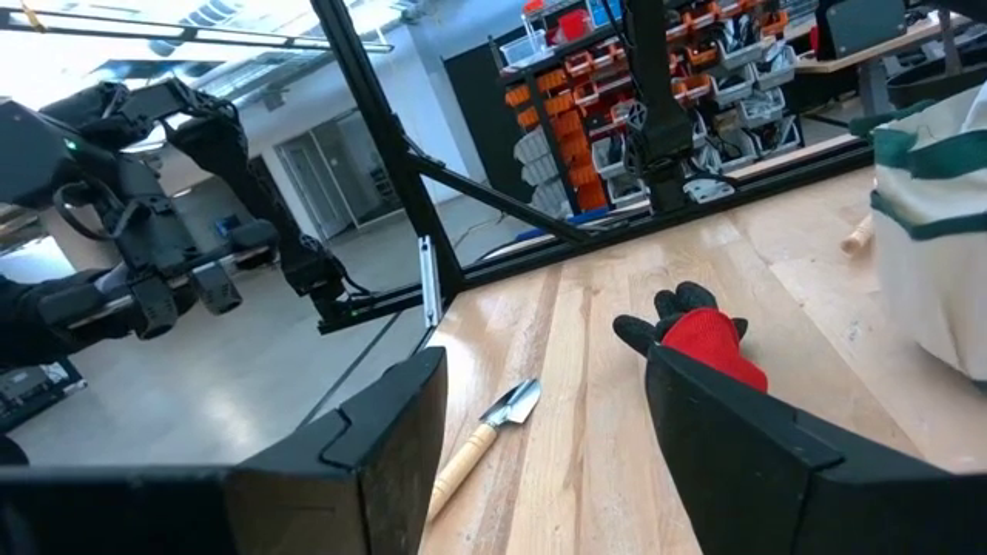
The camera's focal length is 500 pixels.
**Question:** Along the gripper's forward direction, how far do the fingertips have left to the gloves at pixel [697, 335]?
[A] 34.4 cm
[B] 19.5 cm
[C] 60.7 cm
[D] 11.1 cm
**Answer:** B

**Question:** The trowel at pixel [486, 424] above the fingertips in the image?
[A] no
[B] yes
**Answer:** A

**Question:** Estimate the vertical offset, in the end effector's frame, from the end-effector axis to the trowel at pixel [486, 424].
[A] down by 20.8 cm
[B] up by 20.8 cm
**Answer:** A

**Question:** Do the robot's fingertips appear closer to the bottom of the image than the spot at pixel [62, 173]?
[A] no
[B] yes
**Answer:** B

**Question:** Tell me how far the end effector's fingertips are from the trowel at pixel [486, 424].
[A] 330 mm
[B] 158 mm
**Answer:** A

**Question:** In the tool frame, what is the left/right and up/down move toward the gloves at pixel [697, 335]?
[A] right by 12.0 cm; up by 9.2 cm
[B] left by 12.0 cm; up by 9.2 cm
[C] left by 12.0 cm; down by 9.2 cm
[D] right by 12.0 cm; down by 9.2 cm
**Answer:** D

